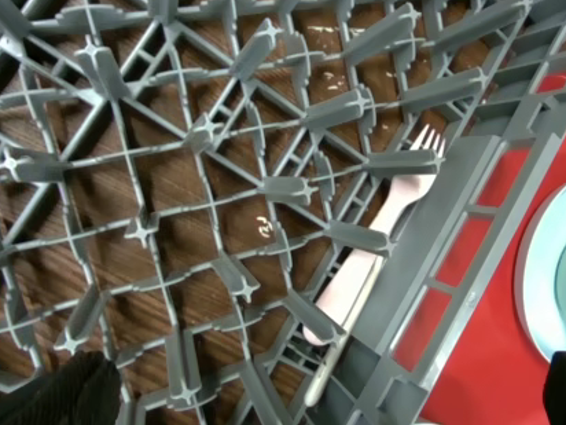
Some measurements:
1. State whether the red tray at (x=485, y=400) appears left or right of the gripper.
The red tray at (x=485, y=400)? right.
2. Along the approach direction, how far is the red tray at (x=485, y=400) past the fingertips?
19.8 cm more.
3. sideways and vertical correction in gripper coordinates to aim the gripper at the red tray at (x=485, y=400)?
Shift 13.1 cm right and 23.3 cm down.
